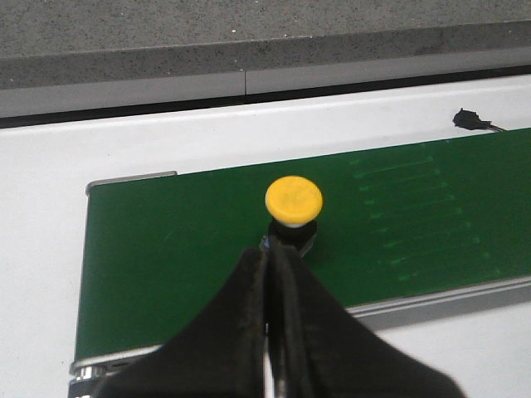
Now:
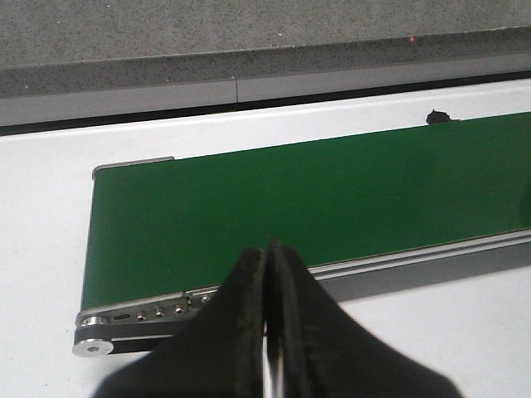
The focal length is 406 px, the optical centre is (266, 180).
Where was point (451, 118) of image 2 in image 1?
[481, 119]
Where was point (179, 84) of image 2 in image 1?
[182, 76]
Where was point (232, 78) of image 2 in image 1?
[241, 70]
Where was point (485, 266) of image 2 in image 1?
[516, 298]
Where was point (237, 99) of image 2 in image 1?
[246, 91]
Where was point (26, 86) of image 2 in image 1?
[12, 79]
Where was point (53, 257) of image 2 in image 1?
[45, 278]
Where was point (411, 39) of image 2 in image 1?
[442, 29]
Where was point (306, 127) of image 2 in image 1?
[321, 125]
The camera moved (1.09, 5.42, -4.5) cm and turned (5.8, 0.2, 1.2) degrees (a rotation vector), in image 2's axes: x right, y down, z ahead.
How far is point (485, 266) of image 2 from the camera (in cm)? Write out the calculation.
In image 1: (516, 298)
Lens distortion: small
Without the rotation = (516, 298) rotated by (-5.8, -0.2, -1.2) degrees = (526, 338)
Shift in y = 338 - 266 = 72 px
Pixels from centre = 338 - 180 = 158 px
Depth = (focal length · move down - pixels from centre · move ahead) / shift = (406 · 5.42 - 158 · (-4.5)) / 72 = (2200.52 - (-711)) / 72 = 2911.52 / 72 = 40.4 cm
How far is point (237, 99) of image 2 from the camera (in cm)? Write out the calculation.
In image 1: (246, 91)
Lens distortion: small
Without the rotation = (246, 91) rotated by (-5.8, -0.2, -1.2) degrees = (244, 134)
Shift in y = 134 - 99 = 35 px
Pixels from centre = 134 - 180 = -46 px
Depth = (focal length · move down - pixels from centre · move ahead) / shift = (406 · 5.42 - (-46) · (-4.5)) / 35 = (2200.52 - 207) / 35 = 1993.52 / 35 = 57.0 cm
